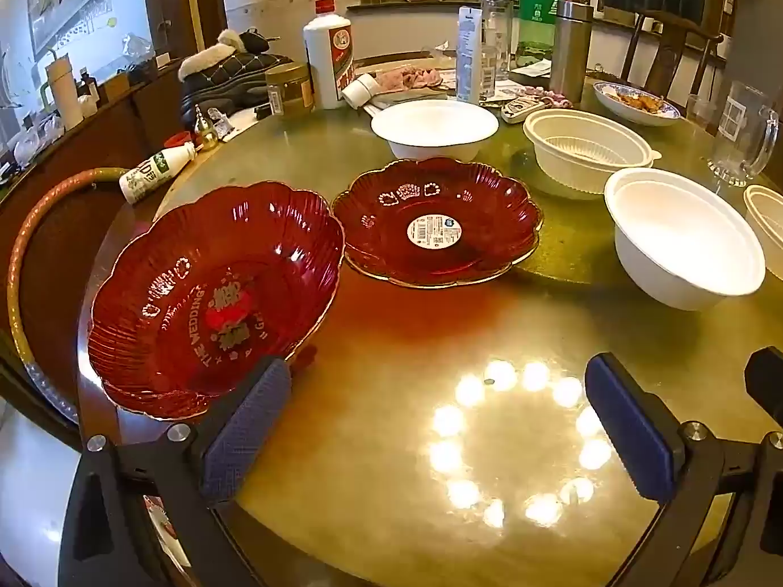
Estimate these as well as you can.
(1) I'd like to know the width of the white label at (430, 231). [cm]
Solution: 4.4 centimetres
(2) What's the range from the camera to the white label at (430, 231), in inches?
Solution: 11.2 inches
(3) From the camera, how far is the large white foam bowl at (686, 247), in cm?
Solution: 26.5 centimetres
